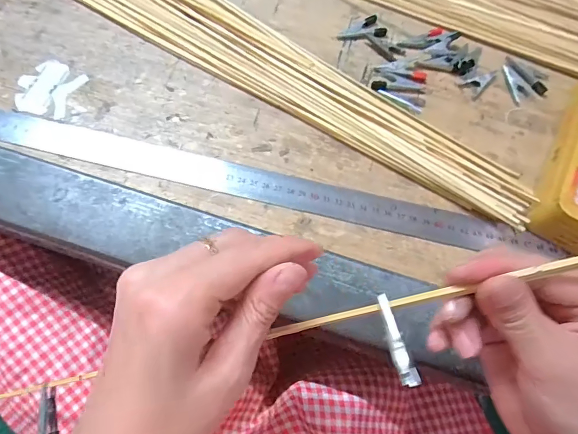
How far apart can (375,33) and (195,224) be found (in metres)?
0.255

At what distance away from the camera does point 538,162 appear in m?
0.357

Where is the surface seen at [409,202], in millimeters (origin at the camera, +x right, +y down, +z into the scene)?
(97, -12, 330)

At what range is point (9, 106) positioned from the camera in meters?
0.322

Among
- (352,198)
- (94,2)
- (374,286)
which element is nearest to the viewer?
(374,286)

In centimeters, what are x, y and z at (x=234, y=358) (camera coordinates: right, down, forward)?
(-2.3, 5.9, 16.3)

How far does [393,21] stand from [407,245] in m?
0.235

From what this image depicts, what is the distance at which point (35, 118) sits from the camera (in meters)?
0.320

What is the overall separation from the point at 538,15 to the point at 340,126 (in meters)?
0.256

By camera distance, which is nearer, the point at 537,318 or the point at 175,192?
the point at 537,318

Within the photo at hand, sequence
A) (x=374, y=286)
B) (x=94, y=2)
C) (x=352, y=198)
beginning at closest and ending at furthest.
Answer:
(x=374, y=286) < (x=352, y=198) < (x=94, y=2)

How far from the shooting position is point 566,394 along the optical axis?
181 mm

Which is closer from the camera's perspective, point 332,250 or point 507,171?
point 332,250

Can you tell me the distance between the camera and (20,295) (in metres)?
0.337

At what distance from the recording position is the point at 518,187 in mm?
337

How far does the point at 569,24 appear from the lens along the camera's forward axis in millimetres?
424

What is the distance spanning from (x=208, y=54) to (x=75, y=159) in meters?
0.151

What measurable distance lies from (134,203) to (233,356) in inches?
7.11

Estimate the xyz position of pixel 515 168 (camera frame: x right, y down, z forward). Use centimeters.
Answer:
(19.2, -4.1, 35.3)

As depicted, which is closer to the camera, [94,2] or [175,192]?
[175,192]

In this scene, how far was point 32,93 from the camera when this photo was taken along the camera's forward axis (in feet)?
1.083

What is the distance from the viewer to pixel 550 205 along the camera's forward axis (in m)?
0.303

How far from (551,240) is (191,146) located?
11.59 inches
